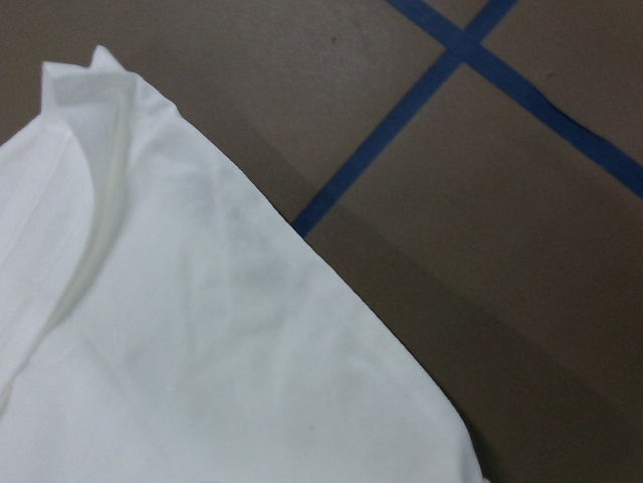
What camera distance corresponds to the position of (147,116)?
0.243 metres

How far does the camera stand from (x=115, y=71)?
0.246m

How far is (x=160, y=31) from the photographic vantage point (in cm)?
25.7

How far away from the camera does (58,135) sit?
0.265 meters

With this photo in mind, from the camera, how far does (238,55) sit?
0.242m

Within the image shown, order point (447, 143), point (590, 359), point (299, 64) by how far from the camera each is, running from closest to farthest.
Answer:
point (590, 359) → point (447, 143) → point (299, 64)

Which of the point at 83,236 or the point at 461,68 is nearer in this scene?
the point at 461,68

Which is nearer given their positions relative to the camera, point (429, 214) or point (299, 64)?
point (429, 214)

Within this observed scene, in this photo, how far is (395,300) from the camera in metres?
0.210

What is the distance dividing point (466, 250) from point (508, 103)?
0.066m

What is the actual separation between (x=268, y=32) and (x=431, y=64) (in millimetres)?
86

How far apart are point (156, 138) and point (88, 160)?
45 mm

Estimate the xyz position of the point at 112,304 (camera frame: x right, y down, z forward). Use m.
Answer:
(-0.112, 0.034, 0.246)

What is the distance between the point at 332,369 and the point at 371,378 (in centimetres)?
1.8

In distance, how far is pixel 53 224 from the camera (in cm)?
26.5

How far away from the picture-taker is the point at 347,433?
0.203 metres

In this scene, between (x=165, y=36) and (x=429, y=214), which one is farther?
(x=165, y=36)

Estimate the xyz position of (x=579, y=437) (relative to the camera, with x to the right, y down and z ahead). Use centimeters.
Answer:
(10.2, 7.8, 18.4)

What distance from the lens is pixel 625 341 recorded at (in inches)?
7.18

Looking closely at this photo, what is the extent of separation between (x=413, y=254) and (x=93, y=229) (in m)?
0.172

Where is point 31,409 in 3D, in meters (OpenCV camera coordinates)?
(-0.166, 0.096, 0.263)

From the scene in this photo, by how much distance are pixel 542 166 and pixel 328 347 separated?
12.0 cm

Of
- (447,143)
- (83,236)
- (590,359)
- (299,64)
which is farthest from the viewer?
(83,236)
